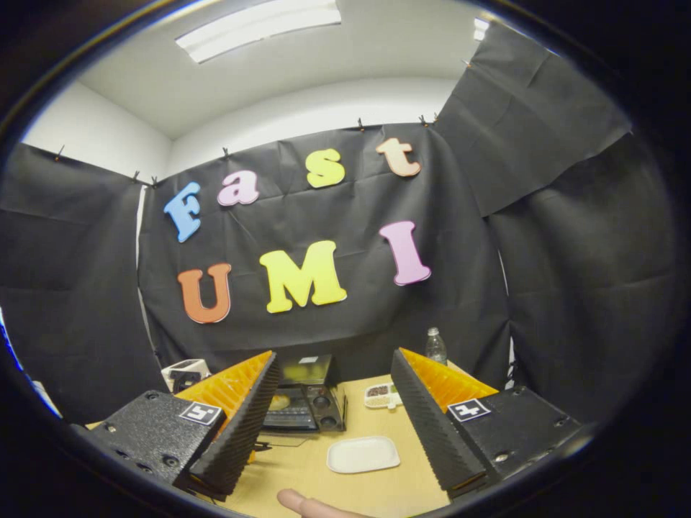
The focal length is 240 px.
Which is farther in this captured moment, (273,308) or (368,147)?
(368,147)

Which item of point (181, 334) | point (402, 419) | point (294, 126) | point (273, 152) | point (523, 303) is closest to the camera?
point (402, 419)

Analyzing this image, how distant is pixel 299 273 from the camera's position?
3.263 feet

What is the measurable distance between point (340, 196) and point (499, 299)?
3.095ft

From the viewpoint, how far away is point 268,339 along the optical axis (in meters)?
0.928

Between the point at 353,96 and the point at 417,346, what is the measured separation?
2.041m

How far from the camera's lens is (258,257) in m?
1.013

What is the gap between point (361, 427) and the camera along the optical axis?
0.441 metres

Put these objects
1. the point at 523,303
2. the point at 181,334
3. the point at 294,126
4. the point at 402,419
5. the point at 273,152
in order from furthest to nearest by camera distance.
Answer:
the point at 294,126 > the point at 273,152 > the point at 181,334 > the point at 523,303 > the point at 402,419

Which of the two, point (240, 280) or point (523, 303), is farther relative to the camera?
point (240, 280)

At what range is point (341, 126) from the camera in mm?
1182

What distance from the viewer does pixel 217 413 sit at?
0.202 ft

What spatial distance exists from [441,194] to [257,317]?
110.1 cm

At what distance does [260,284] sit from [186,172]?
950mm

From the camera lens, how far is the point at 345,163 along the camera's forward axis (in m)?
1.100

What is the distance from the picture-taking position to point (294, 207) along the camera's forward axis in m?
1.053

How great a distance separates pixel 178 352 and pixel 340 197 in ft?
4.215

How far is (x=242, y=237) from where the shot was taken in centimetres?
102.9

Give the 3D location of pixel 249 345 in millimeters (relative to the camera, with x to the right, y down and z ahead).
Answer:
(-437, 453, 919)

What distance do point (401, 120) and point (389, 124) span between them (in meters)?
0.111

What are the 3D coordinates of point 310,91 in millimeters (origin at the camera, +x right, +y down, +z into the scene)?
(-289, -1777, 1568)

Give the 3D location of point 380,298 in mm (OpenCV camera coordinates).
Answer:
(148, 189, 945)

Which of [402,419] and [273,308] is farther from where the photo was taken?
[273,308]
